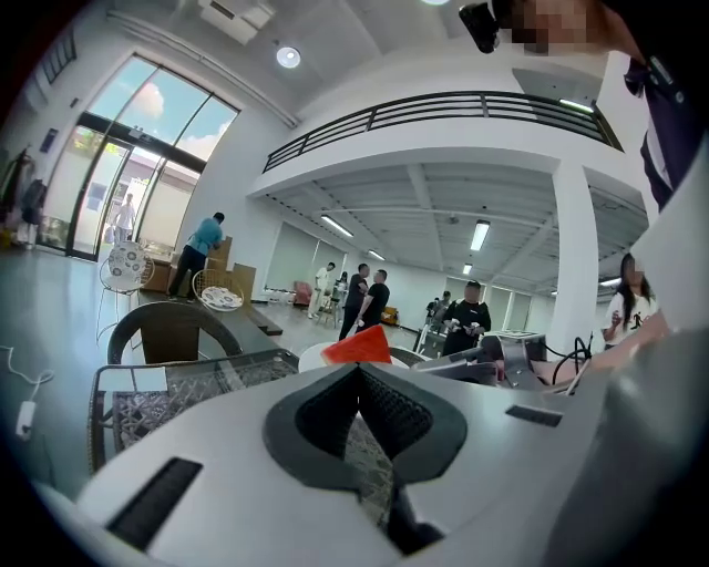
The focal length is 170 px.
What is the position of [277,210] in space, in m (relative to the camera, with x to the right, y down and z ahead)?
(-2.008, -1.822, 3.860)

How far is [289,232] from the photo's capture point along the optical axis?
433.2cm

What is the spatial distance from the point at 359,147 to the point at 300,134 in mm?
2594

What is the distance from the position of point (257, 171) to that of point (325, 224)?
7.504ft

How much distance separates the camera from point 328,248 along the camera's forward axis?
5612mm

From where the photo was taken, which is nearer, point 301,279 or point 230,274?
point 230,274

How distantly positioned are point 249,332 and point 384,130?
2.878 meters

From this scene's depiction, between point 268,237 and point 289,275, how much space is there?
4.042 feet

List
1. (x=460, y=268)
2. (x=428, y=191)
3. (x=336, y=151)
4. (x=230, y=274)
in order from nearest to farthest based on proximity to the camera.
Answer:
1. (x=336, y=151)
2. (x=428, y=191)
3. (x=230, y=274)
4. (x=460, y=268)

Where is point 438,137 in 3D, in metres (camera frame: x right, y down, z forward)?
(0.733, -1.294, 1.132)

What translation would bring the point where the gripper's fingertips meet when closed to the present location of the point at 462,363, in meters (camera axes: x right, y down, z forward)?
(0.113, 0.040, 0.051)

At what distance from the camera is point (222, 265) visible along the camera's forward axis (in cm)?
278.3

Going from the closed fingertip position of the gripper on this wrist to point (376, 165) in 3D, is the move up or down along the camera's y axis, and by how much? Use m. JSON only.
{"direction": "up", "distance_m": 1.350}

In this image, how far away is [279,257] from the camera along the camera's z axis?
426.3cm

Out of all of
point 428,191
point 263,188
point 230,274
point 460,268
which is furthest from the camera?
point 460,268

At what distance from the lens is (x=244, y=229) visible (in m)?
3.314

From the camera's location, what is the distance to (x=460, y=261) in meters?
4.448

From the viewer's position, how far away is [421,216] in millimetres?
2843

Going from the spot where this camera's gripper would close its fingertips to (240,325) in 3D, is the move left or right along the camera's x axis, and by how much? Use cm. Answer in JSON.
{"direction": "left", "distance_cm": 157.3}

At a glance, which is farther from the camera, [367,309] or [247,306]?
[247,306]

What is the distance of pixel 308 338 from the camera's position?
2.970 meters

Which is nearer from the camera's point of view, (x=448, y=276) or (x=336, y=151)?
(x=336, y=151)

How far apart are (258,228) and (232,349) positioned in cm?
378.7

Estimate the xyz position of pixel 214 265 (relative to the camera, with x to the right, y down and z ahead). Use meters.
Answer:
(-2.656, -0.317, 2.582)

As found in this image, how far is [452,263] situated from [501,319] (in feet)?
8.020

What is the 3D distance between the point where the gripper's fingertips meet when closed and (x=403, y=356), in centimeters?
89.3

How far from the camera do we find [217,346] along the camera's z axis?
126.8 cm
